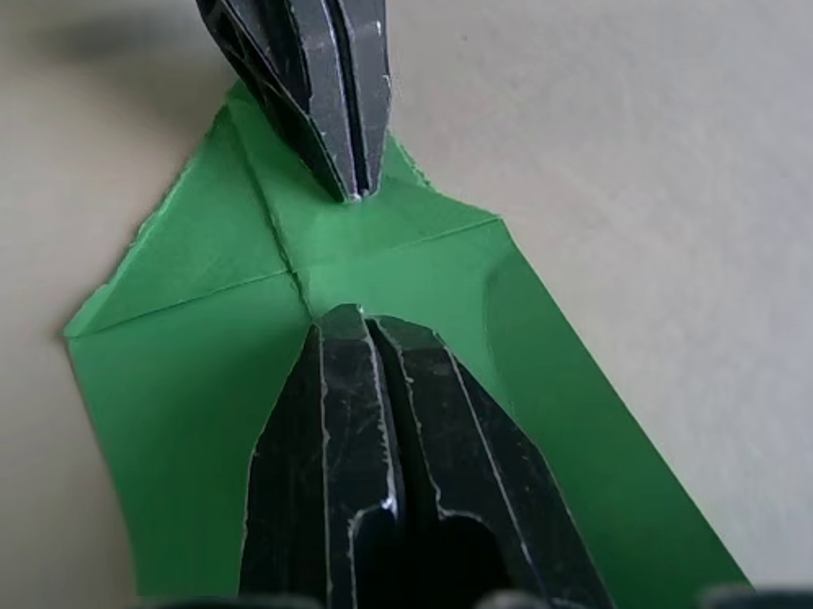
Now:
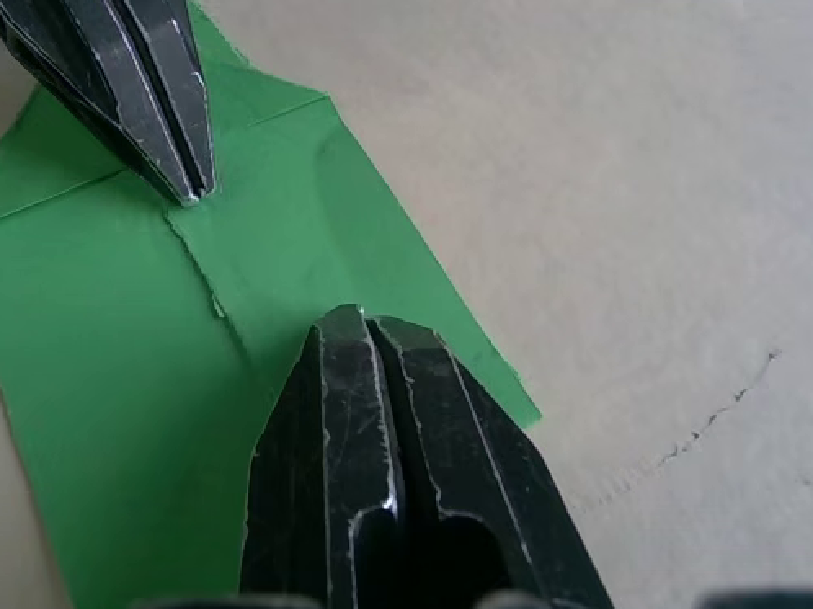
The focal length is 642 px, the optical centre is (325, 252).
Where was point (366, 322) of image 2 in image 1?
on the gripper
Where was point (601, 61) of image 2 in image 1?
[802, 215]
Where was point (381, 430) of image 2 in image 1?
on the gripper
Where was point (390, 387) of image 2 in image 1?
on the gripper
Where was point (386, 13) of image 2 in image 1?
[563, 127]
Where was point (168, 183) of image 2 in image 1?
moved
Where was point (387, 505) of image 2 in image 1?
on the gripper
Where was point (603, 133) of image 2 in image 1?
[804, 304]
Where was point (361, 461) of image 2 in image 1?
on the gripper
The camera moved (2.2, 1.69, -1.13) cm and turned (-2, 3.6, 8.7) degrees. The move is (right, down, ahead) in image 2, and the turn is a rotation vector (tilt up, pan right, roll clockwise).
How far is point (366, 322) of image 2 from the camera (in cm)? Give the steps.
In image 1: it moves with the camera, so can't triangulate
Depth ≈ 9.5 cm
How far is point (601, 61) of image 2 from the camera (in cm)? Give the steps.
In image 1: (802, 215)
Lens distortion: too large to triangulate
Depth ≈ 14.0 cm
